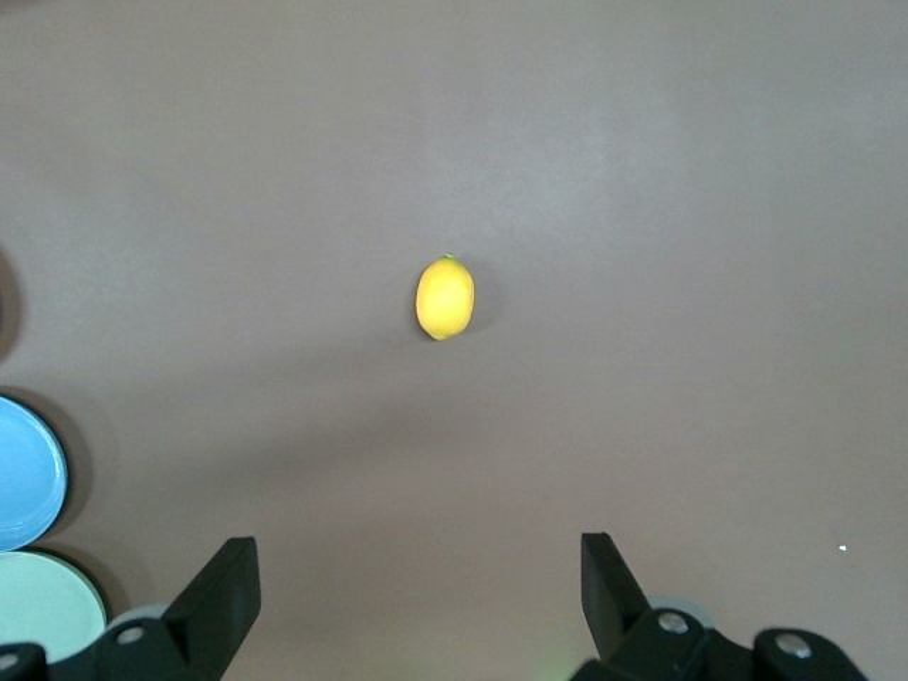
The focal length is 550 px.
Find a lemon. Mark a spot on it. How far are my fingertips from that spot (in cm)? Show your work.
Where the fingertips would meet: pixel (421, 542), depth ≈ 16.4 cm
Lemon: pixel (444, 297), depth ≈ 56.7 cm
Ahead = object depth - fingertip depth = 56.7 - 16.4 = 40.3 cm
Right of the fingertips ≈ -0.2 cm
Down from the fingertips ≈ -10.7 cm
Distance = sqrt(ahead^2 + right^2 + down^2) = sqrt(40.3^2 + (-0.2)^2 + (-10.7)^2) = 41.7 cm
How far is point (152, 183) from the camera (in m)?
0.61
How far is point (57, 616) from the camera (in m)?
0.68
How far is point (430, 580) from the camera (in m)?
0.68
